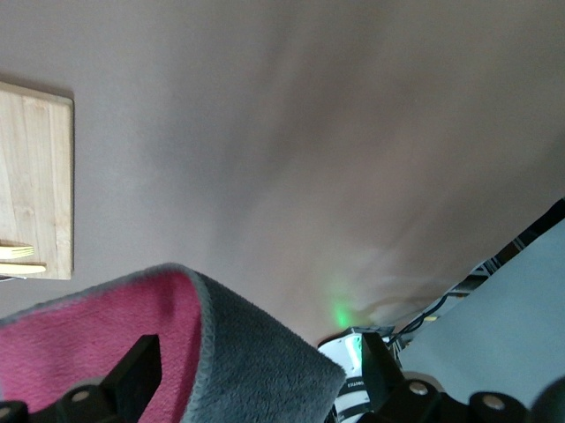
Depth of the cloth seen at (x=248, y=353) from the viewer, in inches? Around 6.4in.
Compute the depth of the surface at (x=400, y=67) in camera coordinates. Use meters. It's 0.410m away.
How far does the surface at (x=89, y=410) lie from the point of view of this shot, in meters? About 0.096m.
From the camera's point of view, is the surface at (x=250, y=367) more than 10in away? No.
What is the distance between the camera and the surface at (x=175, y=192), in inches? The camera is 19.2in from the surface at (x=175, y=192).
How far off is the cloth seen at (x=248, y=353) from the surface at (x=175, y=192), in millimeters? Looks like 367mm.
